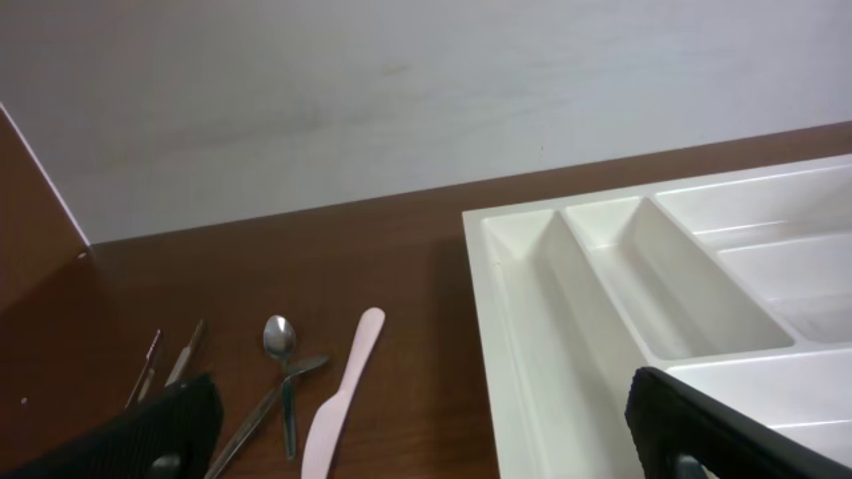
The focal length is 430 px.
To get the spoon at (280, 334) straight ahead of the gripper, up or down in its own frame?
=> down
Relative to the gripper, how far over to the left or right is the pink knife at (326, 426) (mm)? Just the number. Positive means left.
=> 70
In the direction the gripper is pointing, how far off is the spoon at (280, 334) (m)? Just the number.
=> 0.225
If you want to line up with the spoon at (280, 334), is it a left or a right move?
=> left
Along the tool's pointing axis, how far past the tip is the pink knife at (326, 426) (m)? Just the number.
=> 0.142
